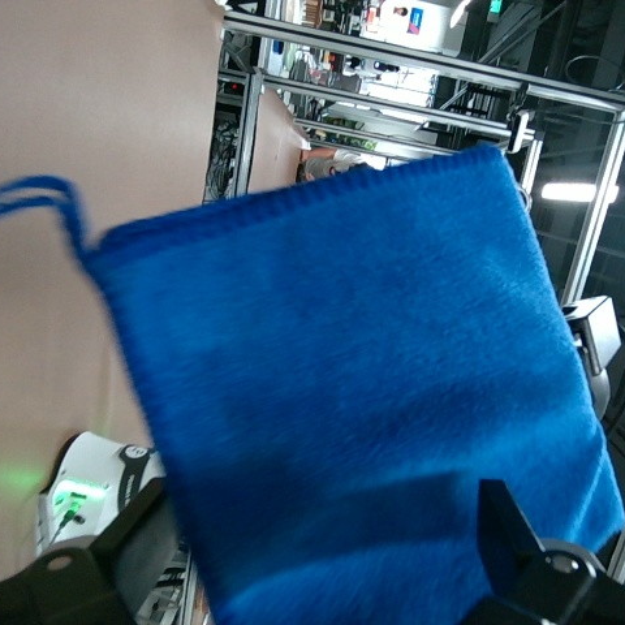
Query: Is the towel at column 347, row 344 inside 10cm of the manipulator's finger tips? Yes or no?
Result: Yes.
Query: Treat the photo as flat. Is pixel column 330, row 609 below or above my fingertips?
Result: Below.
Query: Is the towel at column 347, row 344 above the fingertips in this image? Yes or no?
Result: Yes.
